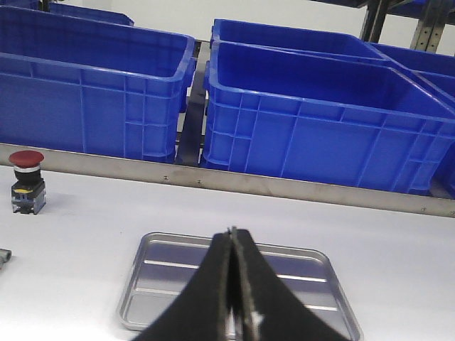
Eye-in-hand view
[request] The bare grey metal tray located at (168, 258), relative to the gripper: left side or right side? Tell me briefly.
[reply] Left, that's it.
[request] Give me the depth of the bare grey metal tray located at (168, 258). Roughly is fine. Tell me briefly.
[reply] 16 inches, roughly.
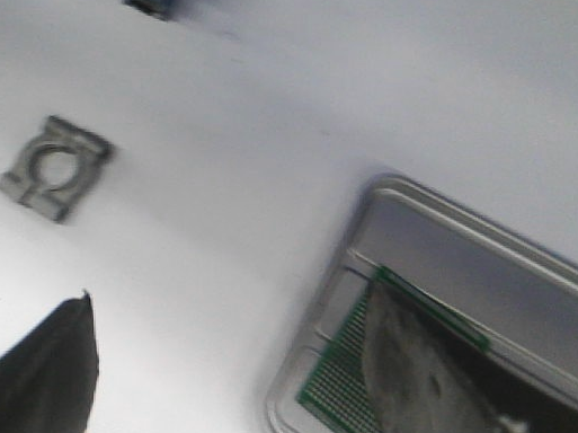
[request] The bare grey metal tray located at (510, 288), relative to the gripper: left side or right side? Tell me briefly.
[reply] Right, that's it.
[request] Give me the depth of the bare grey metal tray located at (510, 288). Roughly is fine. Tell me briefly.
[reply] 11 inches, roughly.
